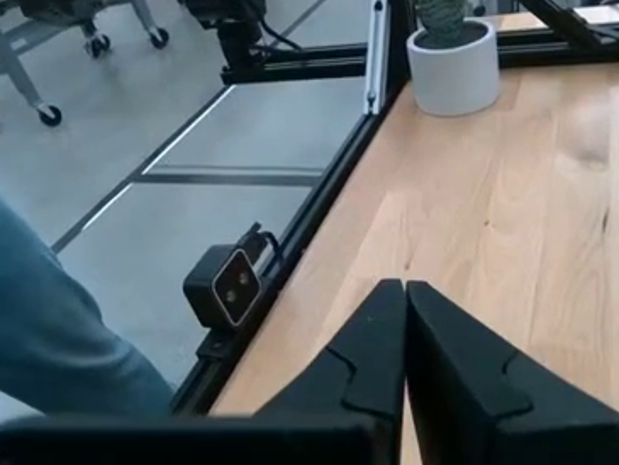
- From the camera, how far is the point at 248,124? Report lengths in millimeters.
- 2697 mm.
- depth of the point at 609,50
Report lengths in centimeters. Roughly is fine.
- 58 cm.
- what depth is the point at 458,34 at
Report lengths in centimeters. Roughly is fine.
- 56 cm.
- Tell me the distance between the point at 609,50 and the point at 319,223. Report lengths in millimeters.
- 387 mm.
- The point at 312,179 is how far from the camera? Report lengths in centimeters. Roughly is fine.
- 207 cm.
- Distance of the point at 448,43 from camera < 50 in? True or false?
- True.
